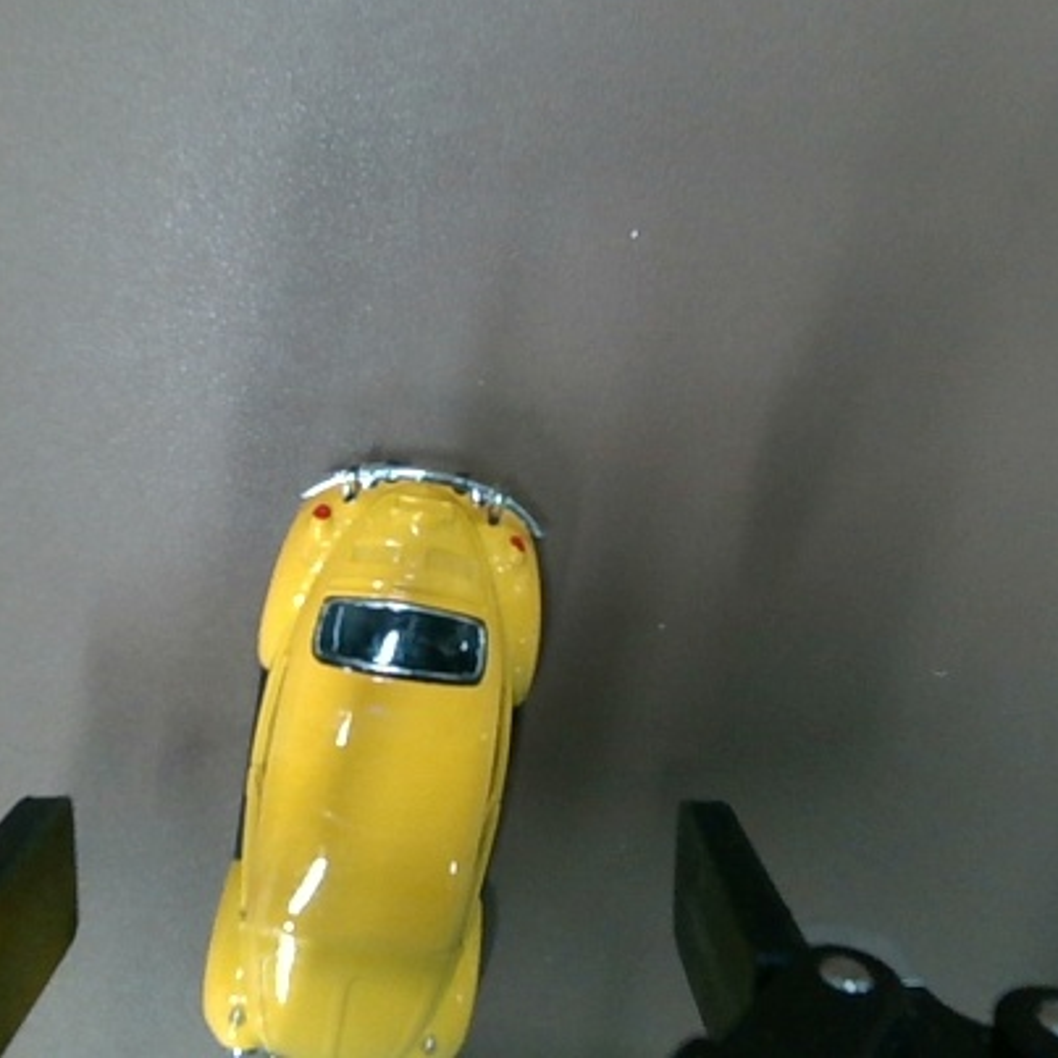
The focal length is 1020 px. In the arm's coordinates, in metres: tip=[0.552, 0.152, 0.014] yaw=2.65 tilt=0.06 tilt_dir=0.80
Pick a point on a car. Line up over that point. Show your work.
Car: pixel (387, 773)
Going straight down, the gripper lands at: (380, 824)
Gap right in the image ~ 0.002 m
Gap up in the image ~ 0.013 m
Image right, in the arm's axes = (cos(yaw), sin(yaw)) = (cos(2.65), sin(2.65)) = (-0.882, 0.472)
Image up, in the arm's axes = (-sin(yaw), cos(yaw)) = (-0.472, -0.882)
Move = gap right * image right + gap up * image up = 0.002 * (-0.882, 0.472) + 0.013 * (-0.472, -0.882) = (-0.008, -0.011) m
Target = tip + move = (0.552, 0.152) + (-0.008, -0.011) = (0.544, 0.141) m
Length of the move = sqrt((-0.008)**2 + (-0.011)**2) = 0.014 m
Lined up to begin with (within 0.02 m)? 0.014 < 0.02, so yes
